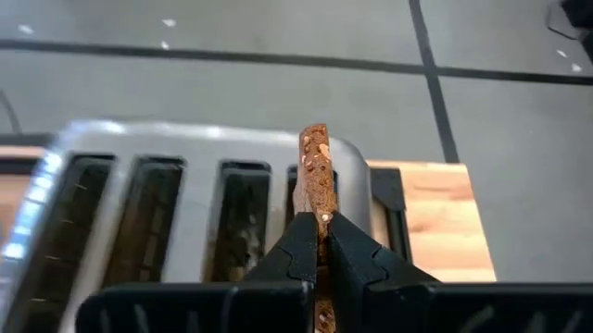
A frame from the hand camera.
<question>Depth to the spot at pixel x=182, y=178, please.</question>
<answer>209mm.</answer>
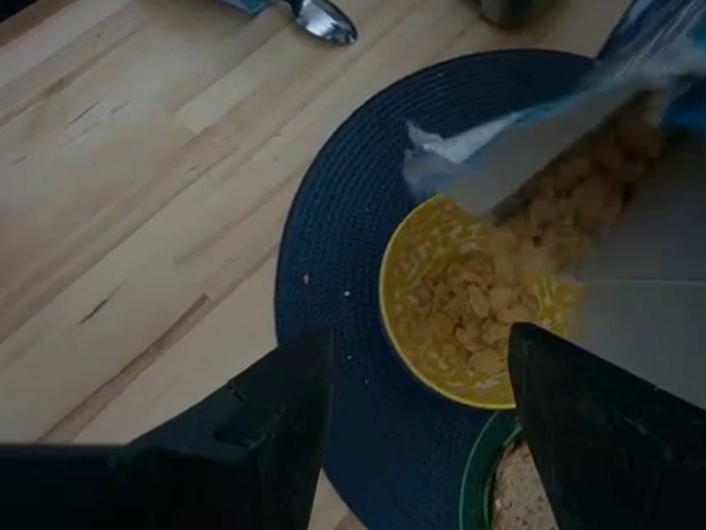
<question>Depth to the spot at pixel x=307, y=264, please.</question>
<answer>332mm.</answer>
